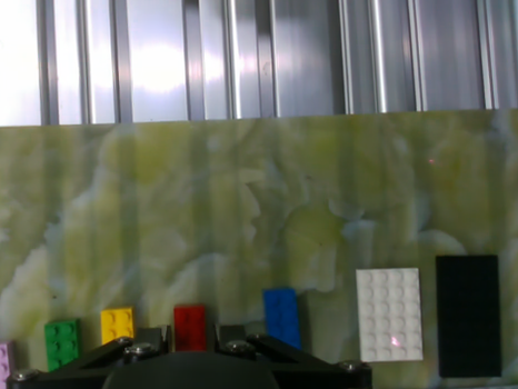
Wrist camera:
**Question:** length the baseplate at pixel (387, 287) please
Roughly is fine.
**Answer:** 5 centimeters.

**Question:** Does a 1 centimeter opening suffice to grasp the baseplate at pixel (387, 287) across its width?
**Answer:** No.

